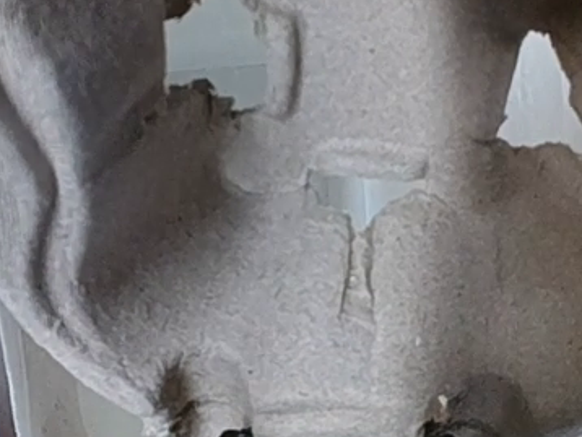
| estimated 3D distance, point (x=208, y=260) to point (x=161, y=281) | 0.8 cm. |
| distance from camera to point (x=475, y=408) | 8.2 cm. |
| point (x=153, y=426) depth from viewpoint | 8.4 cm. |
| lens-to-point (x=161, y=281) distance | 8.5 cm. |
| point (x=174, y=353) distance from lens | 8.3 cm. |
| line length point (x=174, y=353) to point (x=503, y=372) | 5.2 cm. |
